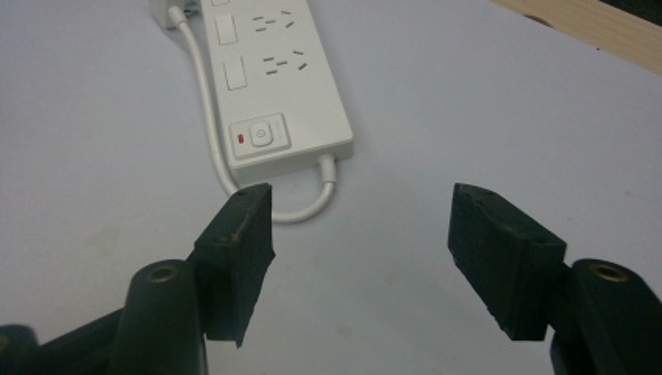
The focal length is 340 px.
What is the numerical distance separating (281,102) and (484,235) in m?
0.19

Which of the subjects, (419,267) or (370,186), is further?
(370,186)

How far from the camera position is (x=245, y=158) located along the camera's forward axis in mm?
221

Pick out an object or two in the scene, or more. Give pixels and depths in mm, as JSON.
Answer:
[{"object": "power strip", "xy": [269, 85], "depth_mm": 244}]

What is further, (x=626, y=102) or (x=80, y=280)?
(x=626, y=102)

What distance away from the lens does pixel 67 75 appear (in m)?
0.28

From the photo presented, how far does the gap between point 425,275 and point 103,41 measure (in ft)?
1.07

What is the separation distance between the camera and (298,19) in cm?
27.1

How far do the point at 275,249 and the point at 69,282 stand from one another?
13.2cm

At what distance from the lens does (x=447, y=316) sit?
8.18 inches

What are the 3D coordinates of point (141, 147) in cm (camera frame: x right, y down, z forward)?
(-14.1, -3.0, 25.2)

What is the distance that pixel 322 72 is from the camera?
0.25 meters

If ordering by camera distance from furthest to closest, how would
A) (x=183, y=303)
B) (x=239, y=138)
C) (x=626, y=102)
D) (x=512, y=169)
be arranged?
1. (x=626, y=102)
2. (x=512, y=169)
3. (x=239, y=138)
4. (x=183, y=303)

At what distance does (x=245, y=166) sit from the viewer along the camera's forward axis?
22.0 cm

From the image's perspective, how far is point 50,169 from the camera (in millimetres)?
244

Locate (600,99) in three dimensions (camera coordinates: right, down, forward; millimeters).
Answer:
(216, -71, 268)

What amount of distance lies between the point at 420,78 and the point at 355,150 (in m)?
0.09

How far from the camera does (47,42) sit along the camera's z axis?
29.0cm
